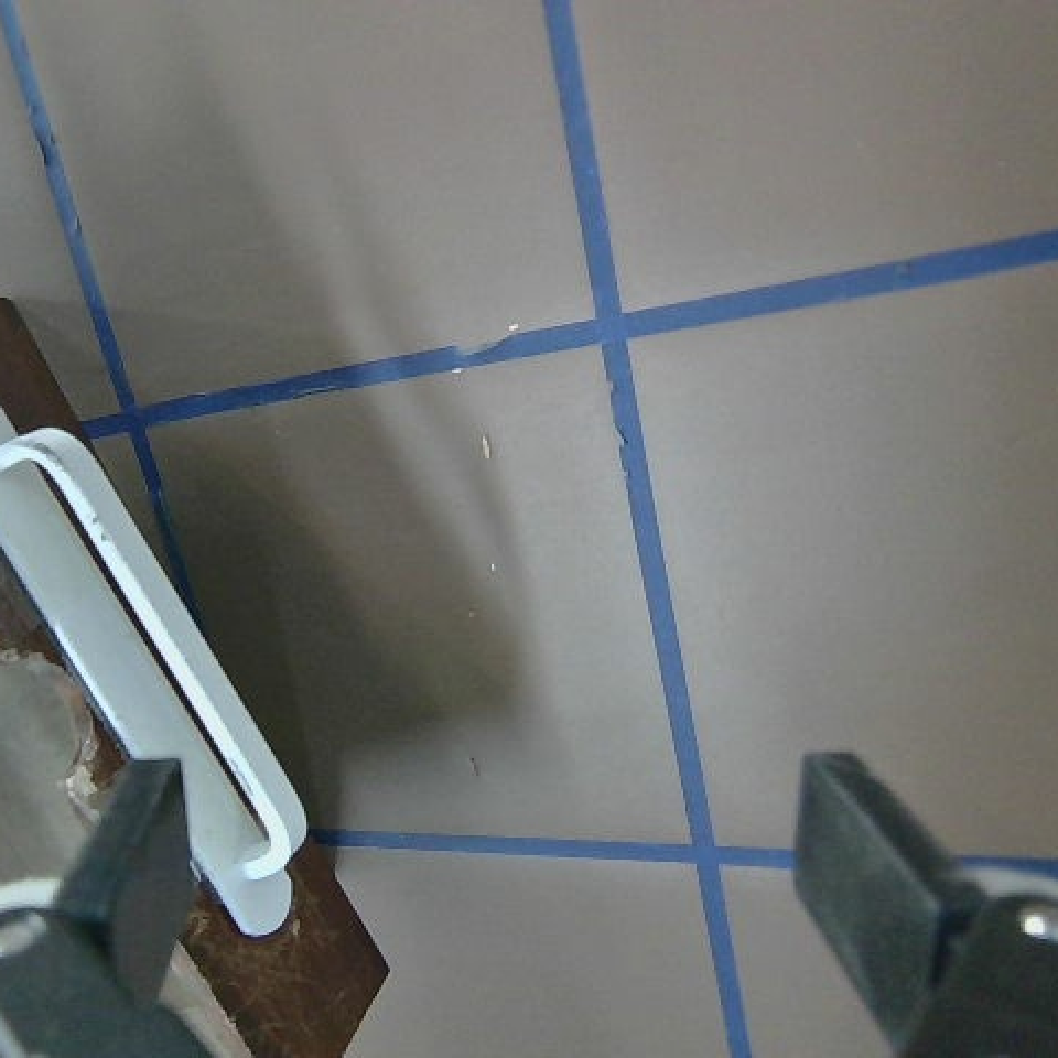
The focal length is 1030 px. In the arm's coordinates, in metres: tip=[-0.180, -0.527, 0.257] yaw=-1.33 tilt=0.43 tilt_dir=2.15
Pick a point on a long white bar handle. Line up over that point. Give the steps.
Long white bar handle: pixel (239, 858)
Going straight down, the gripper lands at: (738, 409)
Error right in the image ≈ -0.129 m
Error up in the image ≈ -0.130 m
Image right, in the arm's axes = (cos(yaw), sin(yaw)) = (cos(-1.33), sin(-1.33)) = (0.238, -0.971)
Image up, in the arm's axes = (-sin(yaw), cos(yaw)) = (0.971, 0.238)
Move = error right × image right + error up × image up = -0.129 × (0.238, -0.971) + (-0.130) × (0.971, 0.238) = (-0.157, 0.094) m
Target = tip + move = (-0.180, -0.527) + (-0.157, 0.094) = (-0.337, -0.433) m
Length of the move = √((-0.157)² + 0.094²) = 0.183 m
Lined up to begin with (within 0.02 m)? 0.183 ≥ 0.02, so no
